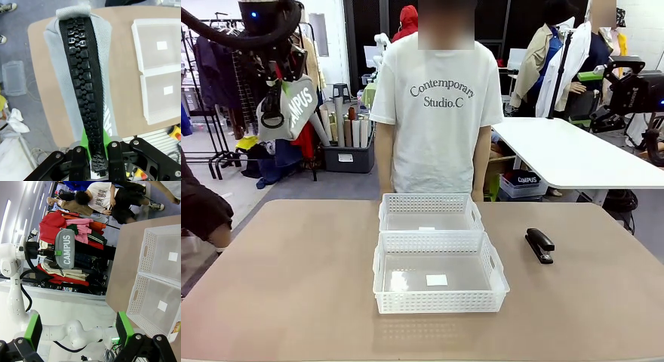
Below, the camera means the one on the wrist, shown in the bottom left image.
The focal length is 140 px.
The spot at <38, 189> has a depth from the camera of 475.0cm.
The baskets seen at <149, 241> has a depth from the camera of 63.3cm.
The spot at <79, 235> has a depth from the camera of 185.4cm.
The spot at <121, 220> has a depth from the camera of 193.1cm.
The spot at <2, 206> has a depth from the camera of 233.4cm.
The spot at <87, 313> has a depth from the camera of 205.1cm.
